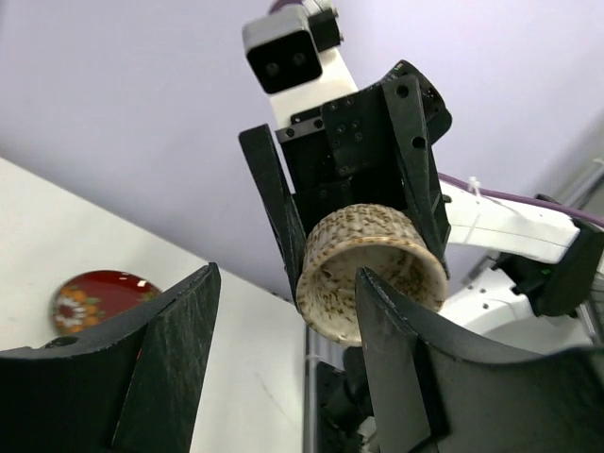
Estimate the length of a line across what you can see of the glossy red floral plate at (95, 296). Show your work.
True size ≈ 13.3 cm
Edge pixels: (52, 315), (138, 276)
Apparent size = √((138 - 52)² + (315 - 276)²) = 94 px
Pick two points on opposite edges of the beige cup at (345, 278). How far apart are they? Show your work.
True size ≈ 6.6 cm
Edge pixels: (297, 300), (423, 244)
Apparent size = √((423 - 297)² + (300 - 244)²) = 138 px
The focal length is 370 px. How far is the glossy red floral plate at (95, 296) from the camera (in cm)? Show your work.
Depth = focal length × true size / apparent size = 370 × 13.3 / 94 = 52.4 cm
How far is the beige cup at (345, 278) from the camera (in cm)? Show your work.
Depth = focal length × true size / apparent size = 370 × 6.6 / 138 = 17.7 cm
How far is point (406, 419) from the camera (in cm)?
7.8
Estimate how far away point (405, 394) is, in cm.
7.9
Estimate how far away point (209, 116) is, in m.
0.66
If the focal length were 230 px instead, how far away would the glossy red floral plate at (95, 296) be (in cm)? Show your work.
Depth = focal length × true size / apparent size = 230 × 13.3 / 94 = 32.5 cm
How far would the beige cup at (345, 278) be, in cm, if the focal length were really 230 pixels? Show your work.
Depth = focal length × true size / apparent size = 230 × 6.6 / 138 = 11.0 cm
